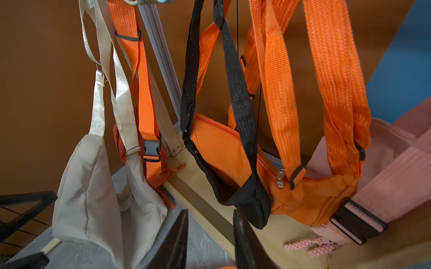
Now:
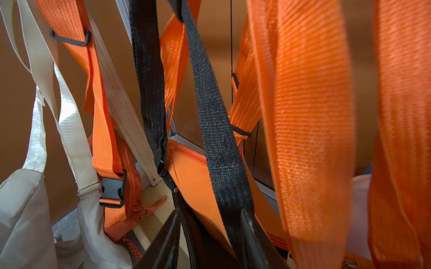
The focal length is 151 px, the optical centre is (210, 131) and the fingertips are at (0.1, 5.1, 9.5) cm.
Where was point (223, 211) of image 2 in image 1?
[241, 131]
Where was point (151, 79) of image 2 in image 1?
[192, 61]
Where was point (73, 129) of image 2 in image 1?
[125, 103]
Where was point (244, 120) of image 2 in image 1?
[250, 85]
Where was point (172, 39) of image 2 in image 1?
[206, 36]
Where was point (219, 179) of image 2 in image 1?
[238, 113]
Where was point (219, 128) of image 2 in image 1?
[239, 83]
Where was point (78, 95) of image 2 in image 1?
[129, 78]
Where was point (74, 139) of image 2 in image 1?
[125, 111]
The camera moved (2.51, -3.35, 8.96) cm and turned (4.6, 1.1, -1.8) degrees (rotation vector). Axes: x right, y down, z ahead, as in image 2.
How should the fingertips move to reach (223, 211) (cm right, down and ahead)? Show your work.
Match in image 1: (241, 131)
Lens distortion: small
With the camera's turn undone = (241, 131) rotated by (-4.6, -1.1, 1.8) degrees = (238, 144)
Shift in y = 144 − 211 = -67 px
Pixels from centre = 144 − 131 = 13 px
Depth = (focal length × move down − pixels from centre × move ahead) / shift = (151 × (-3.35) − 13 × 8.96) / (-67) = (-505.85 − 116.48) / (-67) = -622.33 / (-67) = 9.3 cm
Right of the camera ≈ 0.8 cm
Down from the camera ≈ 4.6 cm
Offset = (right, down, depth) − fingertips = (0.8, 4.6, 9.3) − (0.1, 5.1, 9.5) = (0.7, -0.5, -0.2) cm
Between the fingers? yes
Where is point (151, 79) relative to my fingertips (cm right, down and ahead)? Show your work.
Match in image 1: (192, 61)
Lens distortion: small
With the camera's turn undone = (192, 61) rotated by (-4.6, -1.1, 1.8) degrees = (192, 75)
Shift in x = 192 − 151 = 41 px
Pixels from centre = 192 − 210 = -18 px
Depth = (focal length × move right − pixels from centre × move ahead) / shift = (151 × 2.51 − (-18) × 8.96) / 41 = (379.01 − (-161.28)) / 41 = 540.29 / 41 = 13.2 cm
Right of the camera ≈ -5.2 cm
Down from the camera ≈ -4.3 cm
Offset = (right, down, depth) − fingertips = (-5.2, -4.3, 13.2) − (0.1, 5.1, 9.5) = (-5.3, -9.4, 3.7) cm
Between the fingers? no
